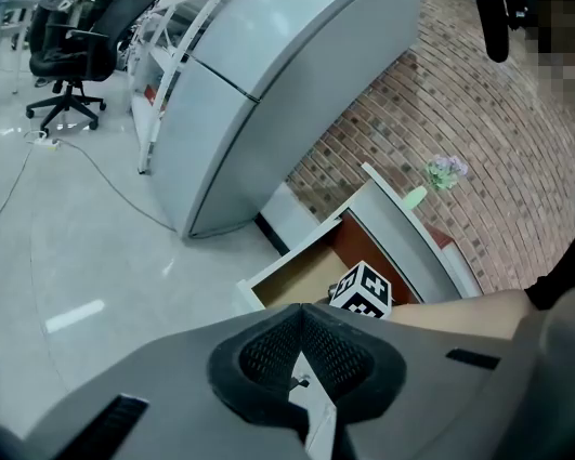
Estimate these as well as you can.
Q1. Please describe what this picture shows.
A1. A tilted wide-angle view over a dark gripper shows an open drawer with a cube bearing black-and-white markers in front of it, a tall light-coloured cabinet or fridge, a brick-patterned wall with some flowers, and a black office chair on a shiny pale floor.

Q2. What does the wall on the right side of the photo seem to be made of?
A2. It seems to be made of brick, or a covering that looks like brick.

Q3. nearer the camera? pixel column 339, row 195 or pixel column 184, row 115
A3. Pixel column 184, row 115.

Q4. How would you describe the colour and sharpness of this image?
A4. The image has a cool, slightly greenish tint and looks rather soft, with bright light reflecting off the floor.

